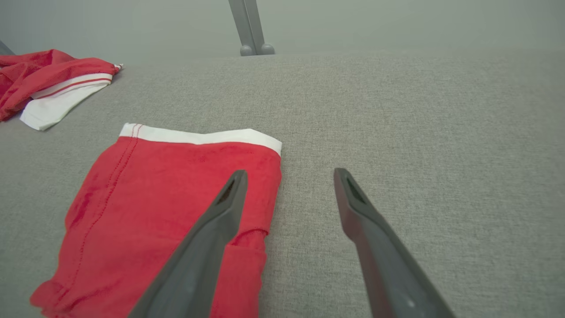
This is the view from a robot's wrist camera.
Prompt: The spot at pixel (x=319, y=196) and the spot at pixel (x=431, y=65): which of them is farther from the lens?
Response: The spot at pixel (x=431, y=65) is deeper.

Prompt: please estimate depth for the spot at pixel (x=209, y=43)
Response: It's about 66.2 centimeters away.

Prompt: Looking at this photo, what's the depth of the spot at pixel (x=461, y=79)?
Response: 25.5 centimeters or so.

Prompt: Measure how much further back the spot at pixel (x=93, y=100) is relative to the spot at pixel (x=312, y=260).
Response: Roughly 17.8 centimeters farther from the camera.

Prompt: What's the z-distance of the spot at pixel (x=220, y=72) from the camera?
Response: Looks like 33.8 centimeters.

Prompt: Estimate, in the real 3D scene, the distance from the spot at pixel (x=220, y=72) to the spot at pixel (x=461, y=79).
Response: About 32.4 centimeters.

